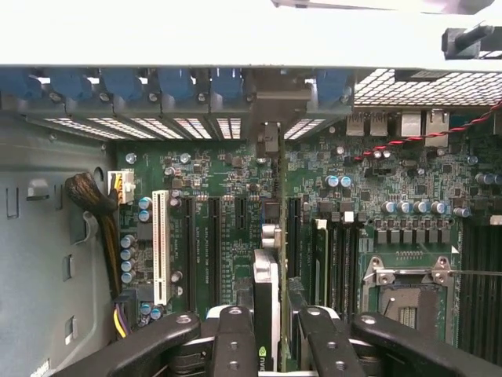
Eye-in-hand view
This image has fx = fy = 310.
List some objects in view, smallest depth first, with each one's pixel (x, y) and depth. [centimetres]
- black cable bundle: [82, 189]; 17.1 cm
- green motherboard: [382, 232]; 24.0 cm

